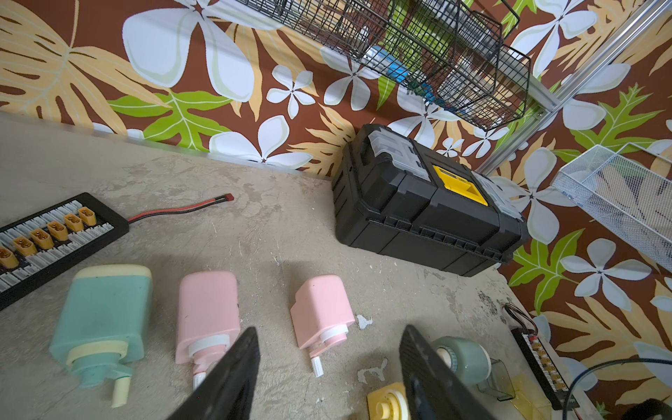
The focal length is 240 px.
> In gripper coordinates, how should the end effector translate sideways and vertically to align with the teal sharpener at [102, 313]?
left 0.189 metres, down 0.071 metres
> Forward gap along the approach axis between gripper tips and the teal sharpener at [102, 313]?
0.072 metres
